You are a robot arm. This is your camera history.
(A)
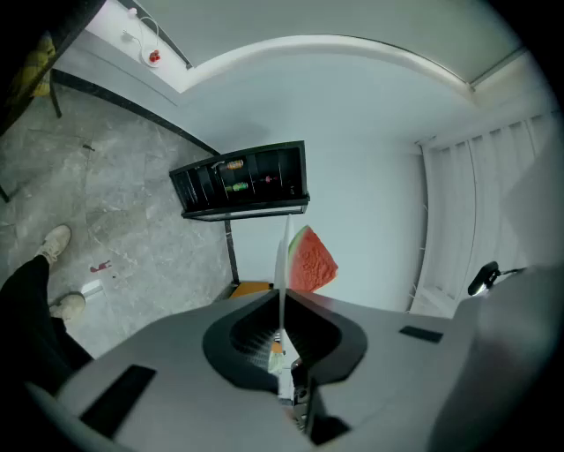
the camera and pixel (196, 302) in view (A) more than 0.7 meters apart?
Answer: Yep
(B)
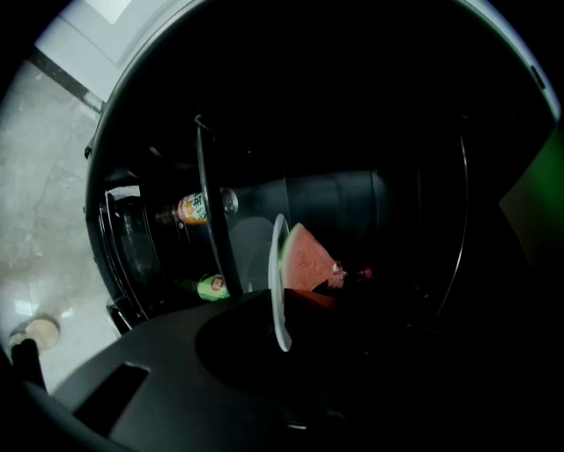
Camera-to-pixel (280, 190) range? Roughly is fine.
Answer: 0.3 meters
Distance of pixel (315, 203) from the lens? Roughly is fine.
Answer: 0.3 meters
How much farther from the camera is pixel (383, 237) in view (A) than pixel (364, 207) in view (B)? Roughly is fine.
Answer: 1.0 meters
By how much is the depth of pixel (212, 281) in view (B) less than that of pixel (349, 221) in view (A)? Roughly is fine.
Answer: 1.1 meters
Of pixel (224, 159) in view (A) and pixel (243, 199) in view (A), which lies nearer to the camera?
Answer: Pixel (224, 159) in view (A)
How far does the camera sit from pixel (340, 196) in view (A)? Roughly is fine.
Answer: 1.3 meters
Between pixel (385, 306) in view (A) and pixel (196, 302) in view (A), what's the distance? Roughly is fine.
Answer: 2.3 meters
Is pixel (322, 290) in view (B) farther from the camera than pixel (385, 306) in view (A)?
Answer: Nope
